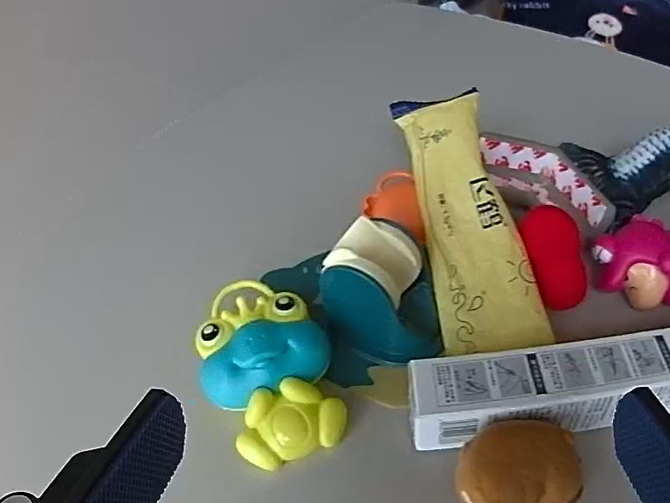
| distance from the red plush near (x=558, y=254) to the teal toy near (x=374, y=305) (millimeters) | 84 |
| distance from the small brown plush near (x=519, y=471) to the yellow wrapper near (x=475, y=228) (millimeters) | 111 |
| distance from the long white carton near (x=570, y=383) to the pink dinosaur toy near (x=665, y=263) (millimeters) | 75 |
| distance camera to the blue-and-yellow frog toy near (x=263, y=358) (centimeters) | 19.7 |
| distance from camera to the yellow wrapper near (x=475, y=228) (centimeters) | 23.4 |
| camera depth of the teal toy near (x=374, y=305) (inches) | 8.3 |
